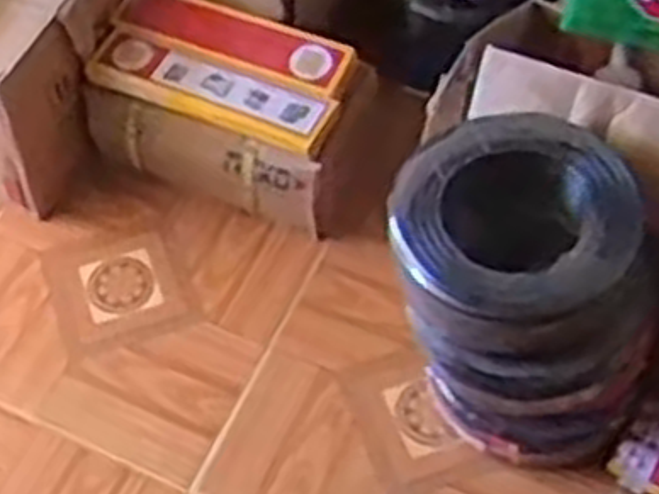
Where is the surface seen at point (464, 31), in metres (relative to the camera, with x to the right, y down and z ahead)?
(0.170, -0.273, 1.528)

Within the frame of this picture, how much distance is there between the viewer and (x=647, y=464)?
1285mm

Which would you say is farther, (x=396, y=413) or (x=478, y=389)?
(x=396, y=413)

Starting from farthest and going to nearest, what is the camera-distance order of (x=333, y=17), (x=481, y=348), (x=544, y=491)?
(x=333, y=17) > (x=544, y=491) > (x=481, y=348)

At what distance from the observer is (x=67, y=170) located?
1474 mm

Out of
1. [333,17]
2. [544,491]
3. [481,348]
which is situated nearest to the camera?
[481,348]

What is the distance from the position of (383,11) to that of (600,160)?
0.460m

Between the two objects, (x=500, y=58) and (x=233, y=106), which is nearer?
(x=500, y=58)

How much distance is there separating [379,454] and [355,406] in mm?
62

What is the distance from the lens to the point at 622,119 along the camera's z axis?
3.882 ft

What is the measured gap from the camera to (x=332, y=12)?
1498 millimetres

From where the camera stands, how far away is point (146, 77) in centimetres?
141.3

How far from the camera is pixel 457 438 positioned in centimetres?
133.7

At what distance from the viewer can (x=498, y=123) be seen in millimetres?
1176

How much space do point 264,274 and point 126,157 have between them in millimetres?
238

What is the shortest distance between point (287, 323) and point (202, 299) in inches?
4.21

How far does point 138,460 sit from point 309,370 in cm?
21.8

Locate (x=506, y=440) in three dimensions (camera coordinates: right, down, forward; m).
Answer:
(0.180, 0.198, 1.267)

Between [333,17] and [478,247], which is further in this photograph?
[333,17]

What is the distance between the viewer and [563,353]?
44.57 inches

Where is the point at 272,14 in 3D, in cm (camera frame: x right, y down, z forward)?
(-7.0, -28.6, 146.5)

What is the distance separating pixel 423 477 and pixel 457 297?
304 millimetres

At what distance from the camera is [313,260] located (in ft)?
4.774
